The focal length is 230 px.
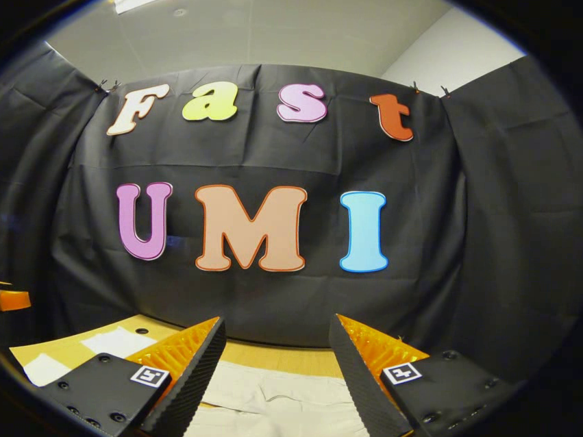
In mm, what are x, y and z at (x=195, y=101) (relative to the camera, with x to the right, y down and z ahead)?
(-404, -587, 759)

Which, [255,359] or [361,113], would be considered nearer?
[255,359]

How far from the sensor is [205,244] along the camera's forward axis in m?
0.60

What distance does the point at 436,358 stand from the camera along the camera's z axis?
0.06m

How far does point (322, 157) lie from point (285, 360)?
0.75 metres

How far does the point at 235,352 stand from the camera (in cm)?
57.2

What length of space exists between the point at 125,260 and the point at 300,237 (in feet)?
1.97

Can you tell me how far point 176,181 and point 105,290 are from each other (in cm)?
55.8

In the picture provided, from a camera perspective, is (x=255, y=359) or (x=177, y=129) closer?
(x=255, y=359)

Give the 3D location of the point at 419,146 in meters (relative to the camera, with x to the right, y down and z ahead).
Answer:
(0.547, -0.350, 0.771)

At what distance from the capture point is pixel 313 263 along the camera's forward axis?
0.63m

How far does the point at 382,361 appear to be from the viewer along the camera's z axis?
7.7 cm

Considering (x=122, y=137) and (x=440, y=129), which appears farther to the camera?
(x=440, y=129)

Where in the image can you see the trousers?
[277, 412]

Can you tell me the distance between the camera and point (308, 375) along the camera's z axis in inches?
18.57

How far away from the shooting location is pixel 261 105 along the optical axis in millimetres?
762

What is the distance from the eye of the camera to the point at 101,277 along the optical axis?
56.0cm

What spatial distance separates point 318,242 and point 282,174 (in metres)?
0.26
